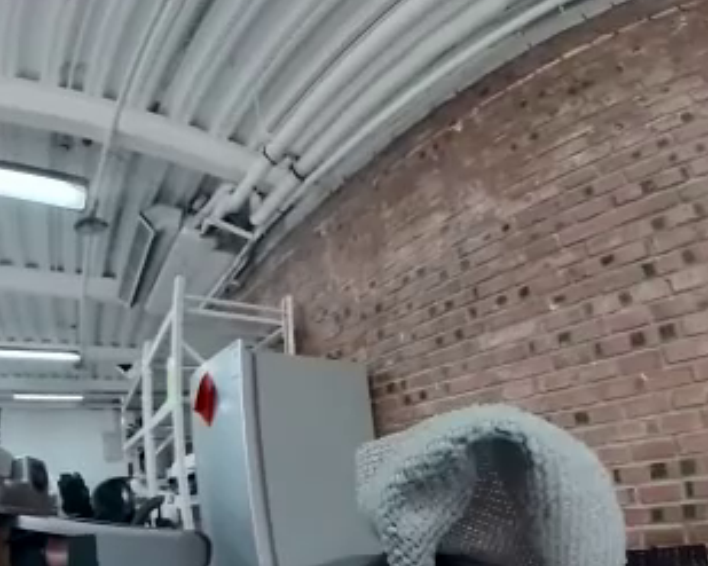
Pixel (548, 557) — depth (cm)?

Roughly 6.3 centimeters from the viewpoint.

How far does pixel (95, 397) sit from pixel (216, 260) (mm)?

Roughly 3247 millimeters.

